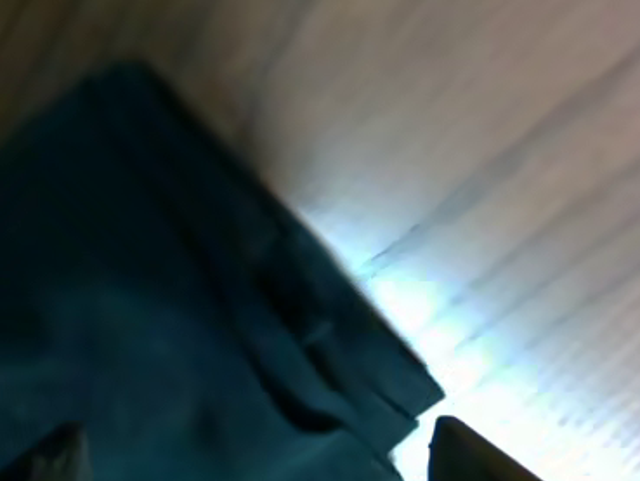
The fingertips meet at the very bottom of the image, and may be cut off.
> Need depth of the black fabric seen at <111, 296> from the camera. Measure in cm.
13.2 cm
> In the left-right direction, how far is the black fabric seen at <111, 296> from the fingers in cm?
Left 3.4 cm
